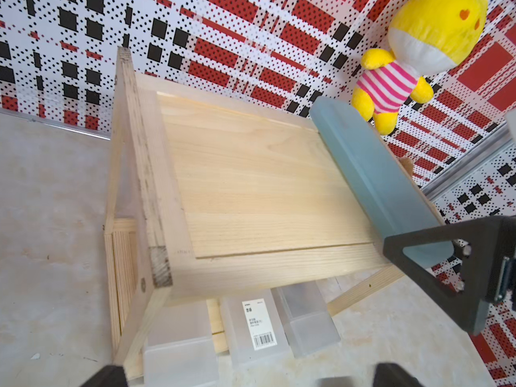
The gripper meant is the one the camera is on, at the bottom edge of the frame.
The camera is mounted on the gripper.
Q: Is the white barcode label at x=257, y=314 still farther away than 43 cm along the line the tool tip is pointing? (Y/N)
A: N.
Q: The white barcode label at x=257, y=314 is on the left or the right of the end effector?
A: right
